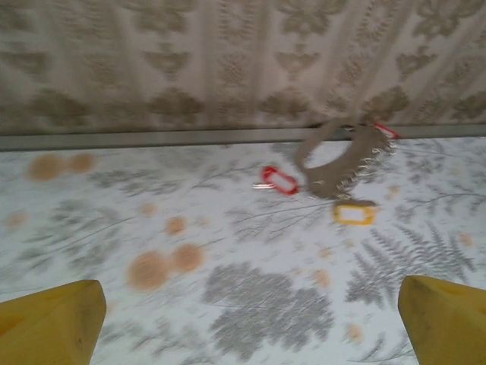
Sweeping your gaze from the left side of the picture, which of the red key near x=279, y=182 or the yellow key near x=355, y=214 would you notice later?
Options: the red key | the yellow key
the yellow key
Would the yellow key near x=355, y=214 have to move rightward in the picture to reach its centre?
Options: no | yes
no
